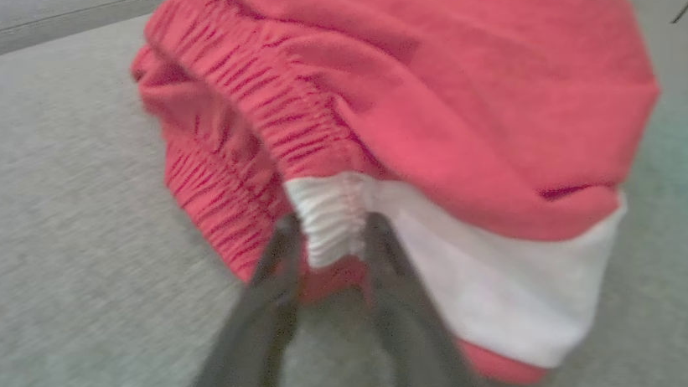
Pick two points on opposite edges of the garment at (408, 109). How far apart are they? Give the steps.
Actual span ≈ 14.0 cm
Edge pixels: (157, 10), (620, 193)
Apparent span = √((620 − 157)² + (193 − 10)²) = 498 px
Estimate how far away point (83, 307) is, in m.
0.108
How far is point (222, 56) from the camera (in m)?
0.102
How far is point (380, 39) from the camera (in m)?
0.110
